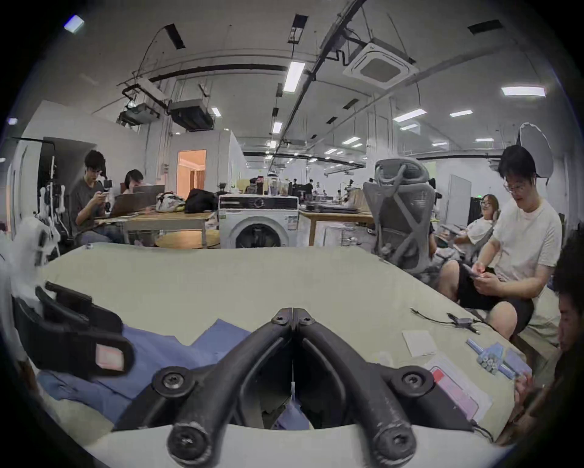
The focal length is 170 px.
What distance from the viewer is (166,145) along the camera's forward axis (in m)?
4.46

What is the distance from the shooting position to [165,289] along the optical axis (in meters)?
0.45

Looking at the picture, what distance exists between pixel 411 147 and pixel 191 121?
29.032 feet

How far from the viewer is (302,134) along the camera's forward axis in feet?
26.03

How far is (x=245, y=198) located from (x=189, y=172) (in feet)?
20.21

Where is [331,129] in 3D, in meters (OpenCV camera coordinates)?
(1.966, -5.165, 7.422)

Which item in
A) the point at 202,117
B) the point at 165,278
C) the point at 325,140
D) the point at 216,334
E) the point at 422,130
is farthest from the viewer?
the point at 325,140

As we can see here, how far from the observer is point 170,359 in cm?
22.2

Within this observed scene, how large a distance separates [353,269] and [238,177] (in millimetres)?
7570

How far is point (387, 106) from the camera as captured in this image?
16.019ft

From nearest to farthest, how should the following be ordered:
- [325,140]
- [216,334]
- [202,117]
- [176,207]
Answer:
1. [216,334]
2. [176,207]
3. [202,117]
4. [325,140]

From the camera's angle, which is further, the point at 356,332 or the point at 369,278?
the point at 369,278

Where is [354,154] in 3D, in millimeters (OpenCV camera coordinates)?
(3074, -3955, 7613)

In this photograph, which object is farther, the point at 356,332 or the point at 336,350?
the point at 356,332

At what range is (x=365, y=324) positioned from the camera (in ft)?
1.24

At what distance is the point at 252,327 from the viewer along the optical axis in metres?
0.36

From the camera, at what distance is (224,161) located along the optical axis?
540.4cm

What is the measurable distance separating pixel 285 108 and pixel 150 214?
25.639 feet

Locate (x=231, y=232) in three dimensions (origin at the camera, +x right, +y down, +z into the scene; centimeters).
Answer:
(-43.8, -1.6, 121.5)

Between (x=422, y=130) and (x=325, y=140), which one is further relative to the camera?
(x=325, y=140)

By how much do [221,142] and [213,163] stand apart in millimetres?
802

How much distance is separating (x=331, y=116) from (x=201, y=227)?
28.297ft

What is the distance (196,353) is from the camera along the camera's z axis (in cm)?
25.0
